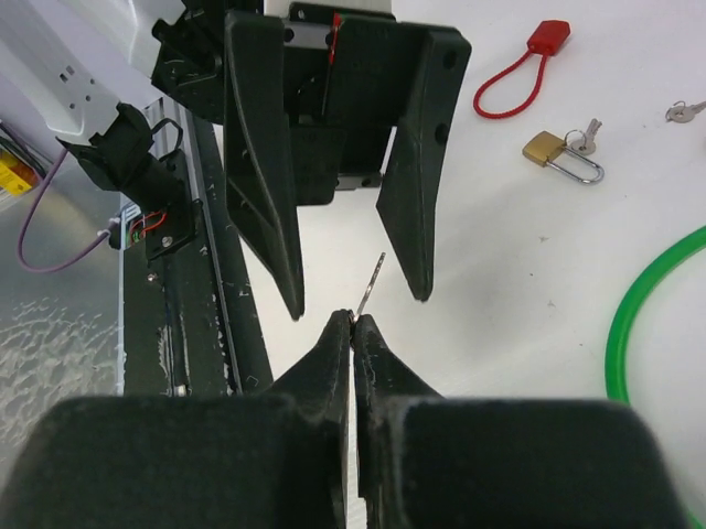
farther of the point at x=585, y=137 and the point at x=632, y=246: The point at x=585, y=137.
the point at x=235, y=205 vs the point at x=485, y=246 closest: The point at x=235, y=205.
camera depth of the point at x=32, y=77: 15.7 inches.
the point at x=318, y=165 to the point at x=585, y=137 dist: 11.2 inches.
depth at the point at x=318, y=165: 8.9 inches.
